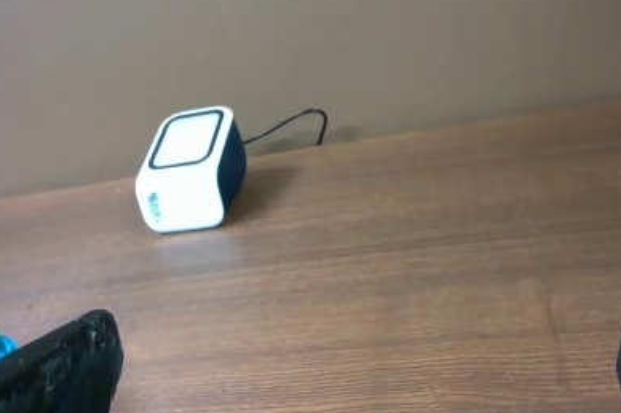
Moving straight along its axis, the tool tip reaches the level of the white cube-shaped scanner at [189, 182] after 36.9 cm.
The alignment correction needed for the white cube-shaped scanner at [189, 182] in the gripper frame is 17.8 cm to the left and 16.9 cm down.
